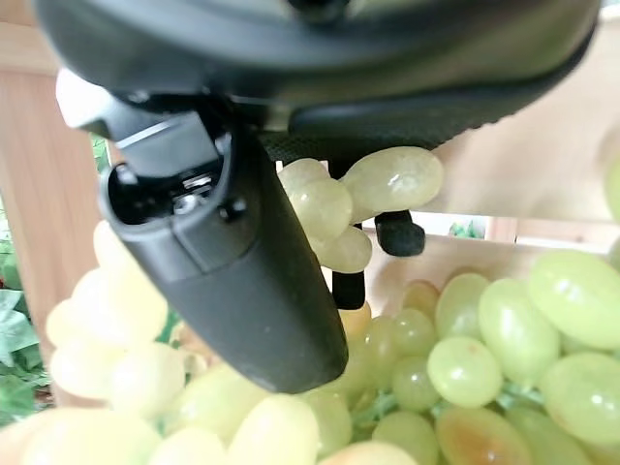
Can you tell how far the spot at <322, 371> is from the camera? 77 mm
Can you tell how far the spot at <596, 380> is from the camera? 70 mm
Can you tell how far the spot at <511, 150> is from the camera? 103 mm
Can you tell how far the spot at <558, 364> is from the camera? 81 mm
